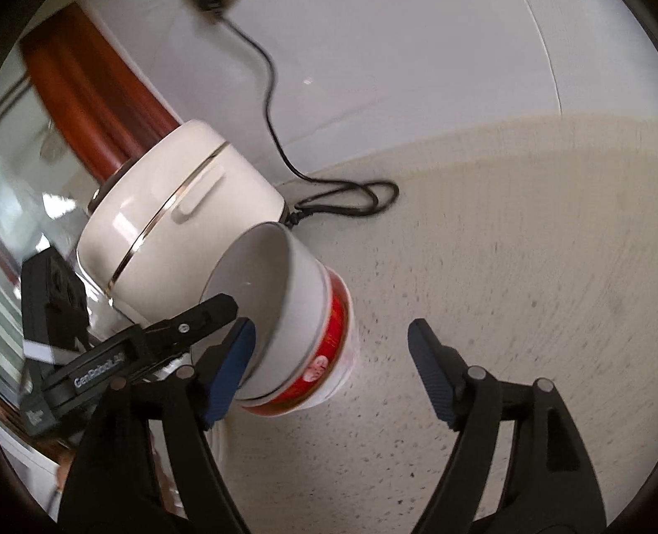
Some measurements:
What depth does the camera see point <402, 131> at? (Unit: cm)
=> 23.3 cm
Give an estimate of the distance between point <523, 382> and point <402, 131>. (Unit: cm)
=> 24.7 cm
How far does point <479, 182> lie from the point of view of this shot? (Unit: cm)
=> 20.5 cm
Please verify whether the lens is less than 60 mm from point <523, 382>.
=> No
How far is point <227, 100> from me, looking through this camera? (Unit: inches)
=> 11.0 in
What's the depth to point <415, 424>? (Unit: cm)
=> 12.3 cm
